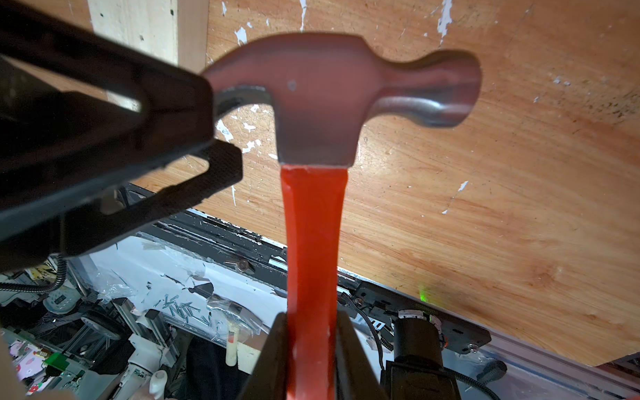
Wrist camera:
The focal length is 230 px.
**Question:** Give me the range from the camera to the point at <577, 197>.
a) 214 millimeters
b) 151 millimeters
**Answer:** a

**Question:** Depth of the point at <342, 158> from the viewer?
a) 47 millimeters
b) 67 millimeters
c) 97 millimeters
d) 140 millimeters
**Answer:** b

**Question:** At what distance from the camera does the point at <529, 386> appear?
a) 275 millimeters
b) 630 millimeters
c) 952 millimeters
d) 416 millimeters
**Answer:** d

